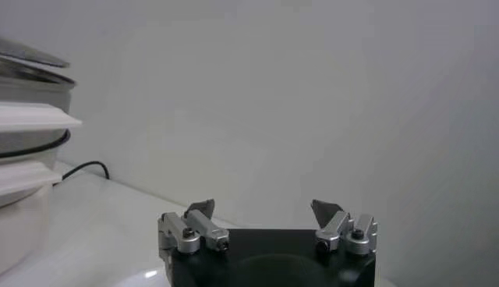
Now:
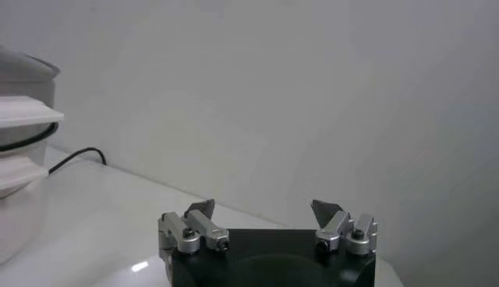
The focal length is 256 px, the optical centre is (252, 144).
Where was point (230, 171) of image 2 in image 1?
[232, 187]
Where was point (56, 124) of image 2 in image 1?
[68, 133]
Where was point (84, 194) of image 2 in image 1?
[87, 206]
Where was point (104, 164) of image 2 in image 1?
[107, 177]
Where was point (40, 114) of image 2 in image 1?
[61, 120]
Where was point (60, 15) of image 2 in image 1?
[75, 35]
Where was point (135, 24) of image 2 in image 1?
[145, 44]
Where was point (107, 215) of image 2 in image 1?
[109, 228]
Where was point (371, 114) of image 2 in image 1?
[371, 131]
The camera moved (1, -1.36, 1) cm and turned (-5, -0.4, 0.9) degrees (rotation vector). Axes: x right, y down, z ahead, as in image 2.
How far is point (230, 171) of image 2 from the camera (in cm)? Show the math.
Match in image 1: (232, 187)
Lens distortion: small
With the camera's turn undone = (232, 187) rotated by (5, 0.4, -0.9) degrees = (234, 165)
Parallax in y = 165 - 171 = -6 px, too small to triangulate
Estimated depth ≈ 53.2 cm
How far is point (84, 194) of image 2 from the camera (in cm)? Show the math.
Match in image 1: (87, 206)
Lens distortion: small
With the camera's turn undone = (87, 206) rotated by (5, 0.4, -0.9) degrees = (93, 185)
Parallax in x = 93 - 84 = 9 px, too small to triangulate
Estimated depth ≈ 46.3 cm
